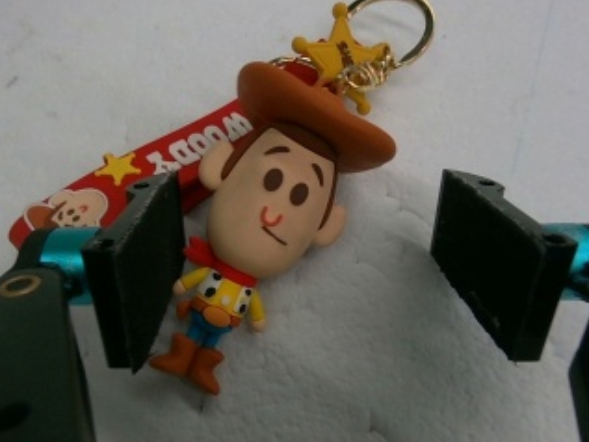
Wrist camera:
[INFO] depth at the keychain located at (270, 221): 0.078 m
[INFO] the yellow star charm located at (339, 51) camera distance: 0.106 m
[INFO] the spot at (19, 244) depth: 0.092 m
[INFO] red strap pixel: (205, 138)
